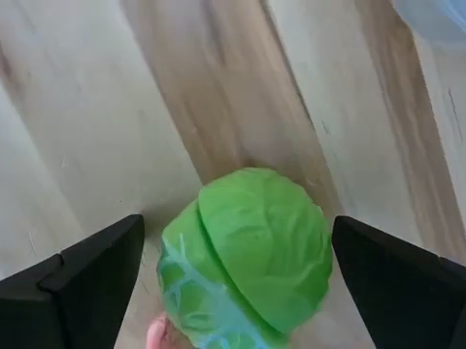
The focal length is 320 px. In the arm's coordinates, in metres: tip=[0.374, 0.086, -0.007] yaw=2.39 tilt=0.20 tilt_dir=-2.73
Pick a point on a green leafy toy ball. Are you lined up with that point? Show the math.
Green leafy toy ball: pixel (246, 262)
Going straight down, the gripper lands at: (246, 232)
Offset right in the picture ~ -0.005 m
Offset up in the picture ~ 0.001 m
Picture right, in the arm's axes = (cos(yaw), sin(yaw)) = (cos(2.39), sin(2.39)) = (-0.731, 0.683)
Picture up, in the arm's axes = (-sin(yaw), cos(yaw)) = (-0.683, -0.731)
Move = offset right * picture right + offset up * picture up = -0.005 * (-0.731, 0.683) + 0.001 * (-0.683, -0.731) = (0.003, -0.004) m
Target = tip + move = (0.374, 0.086) + (0.003, -0.004) = (0.377, 0.082) m
Distance to move = sqrt(0.003**2 + (-0.004)**2) = 0.005 m
Lined up (within 0.02 m)? 0.005 < 0.02, so yes
